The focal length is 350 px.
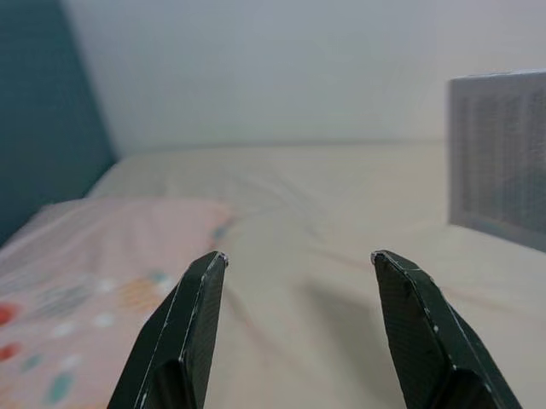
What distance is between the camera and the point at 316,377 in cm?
48.4

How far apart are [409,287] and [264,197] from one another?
76.2cm

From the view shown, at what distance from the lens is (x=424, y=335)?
7.6cm

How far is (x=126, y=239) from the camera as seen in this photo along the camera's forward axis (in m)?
0.56

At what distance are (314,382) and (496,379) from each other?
1.536ft

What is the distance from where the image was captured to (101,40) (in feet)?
3.02

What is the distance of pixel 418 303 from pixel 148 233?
561 mm

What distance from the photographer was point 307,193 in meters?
0.85

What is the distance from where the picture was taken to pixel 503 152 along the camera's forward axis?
0.785 feet

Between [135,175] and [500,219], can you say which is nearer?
[500,219]

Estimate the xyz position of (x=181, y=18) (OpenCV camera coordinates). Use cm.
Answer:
(-24.3, -47.2, 88.5)

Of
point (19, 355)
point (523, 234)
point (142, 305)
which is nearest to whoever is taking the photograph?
point (523, 234)

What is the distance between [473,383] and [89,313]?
47.3 centimetres

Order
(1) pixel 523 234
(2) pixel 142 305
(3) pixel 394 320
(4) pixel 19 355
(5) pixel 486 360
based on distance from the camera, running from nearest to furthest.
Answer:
(5) pixel 486 360, (3) pixel 394 320, (1) pixel 523 234, (4) pixel 19 355, (2) pixel 142 305

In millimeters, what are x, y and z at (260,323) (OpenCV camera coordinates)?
(-26, 193, 558)

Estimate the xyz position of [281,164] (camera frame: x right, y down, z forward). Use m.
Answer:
(0.015, -0.108, 0.963)

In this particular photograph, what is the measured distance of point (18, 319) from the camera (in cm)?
41.8

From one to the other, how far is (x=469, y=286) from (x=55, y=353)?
623 mm

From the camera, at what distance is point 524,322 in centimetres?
54.4

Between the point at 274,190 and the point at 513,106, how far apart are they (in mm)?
662

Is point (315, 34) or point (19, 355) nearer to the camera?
point (19, 355)

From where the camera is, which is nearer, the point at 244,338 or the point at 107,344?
the point at 107,344

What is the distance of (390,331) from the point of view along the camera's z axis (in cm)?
9.7
